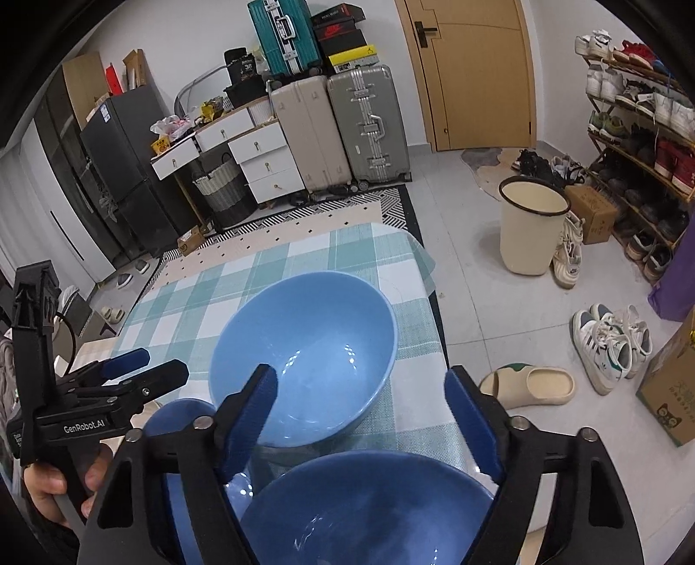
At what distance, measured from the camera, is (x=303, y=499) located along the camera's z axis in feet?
0.530

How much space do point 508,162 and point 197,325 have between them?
7.724 feet

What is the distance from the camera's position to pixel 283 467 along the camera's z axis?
24.0 cm

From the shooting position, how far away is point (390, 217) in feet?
4.885

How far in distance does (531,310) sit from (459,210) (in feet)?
2.556

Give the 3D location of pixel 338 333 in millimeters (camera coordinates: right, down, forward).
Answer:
(-25, 39, 306)

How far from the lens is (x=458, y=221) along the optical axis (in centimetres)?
131.9

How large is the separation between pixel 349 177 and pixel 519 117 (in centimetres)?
170.7

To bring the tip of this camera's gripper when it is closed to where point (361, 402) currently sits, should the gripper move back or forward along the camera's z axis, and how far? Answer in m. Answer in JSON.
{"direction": "forward", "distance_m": 0.130}

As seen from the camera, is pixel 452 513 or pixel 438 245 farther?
pixel 438 245

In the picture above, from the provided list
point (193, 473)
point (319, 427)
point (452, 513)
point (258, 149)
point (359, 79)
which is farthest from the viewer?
point (258, 149)

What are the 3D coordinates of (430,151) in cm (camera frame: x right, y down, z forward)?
(65.0, -136.6, 211.5)

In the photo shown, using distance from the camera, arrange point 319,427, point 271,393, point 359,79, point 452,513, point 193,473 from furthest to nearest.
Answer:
point 359,79 > point 319,427 > point 452,513 > point 271,393 > point 193,473

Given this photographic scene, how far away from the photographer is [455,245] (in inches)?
46.87

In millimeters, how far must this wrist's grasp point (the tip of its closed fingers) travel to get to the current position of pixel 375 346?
135

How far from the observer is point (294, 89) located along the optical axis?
1238 millimetres

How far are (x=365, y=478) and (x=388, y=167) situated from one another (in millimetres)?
1857

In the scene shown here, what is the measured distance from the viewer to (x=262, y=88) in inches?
50.29

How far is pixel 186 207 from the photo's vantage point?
2.049 meters

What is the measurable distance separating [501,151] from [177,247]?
3.175m

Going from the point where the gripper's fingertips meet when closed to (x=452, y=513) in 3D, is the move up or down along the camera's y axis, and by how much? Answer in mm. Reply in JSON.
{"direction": "down", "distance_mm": 122}

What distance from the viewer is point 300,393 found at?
0.931 ft

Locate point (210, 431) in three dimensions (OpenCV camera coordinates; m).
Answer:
(-0.046, 0.040, 0.065)

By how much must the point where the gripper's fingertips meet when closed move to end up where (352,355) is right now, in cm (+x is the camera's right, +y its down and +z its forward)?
(-0.9, 2.6, 16.7)

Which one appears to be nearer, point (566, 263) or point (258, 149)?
point (566, 263)

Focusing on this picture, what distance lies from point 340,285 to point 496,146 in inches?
99.70

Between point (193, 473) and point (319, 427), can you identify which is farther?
point (319, 427)
